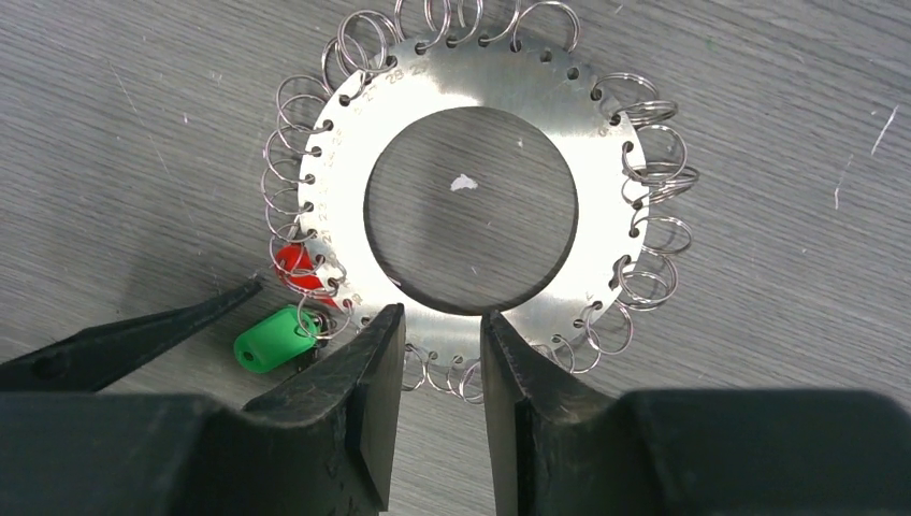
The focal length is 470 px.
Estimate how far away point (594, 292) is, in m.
0.20
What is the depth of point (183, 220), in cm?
20.5
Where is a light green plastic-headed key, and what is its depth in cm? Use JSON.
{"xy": [273, 341], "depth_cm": 21.8}
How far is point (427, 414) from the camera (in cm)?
22.9
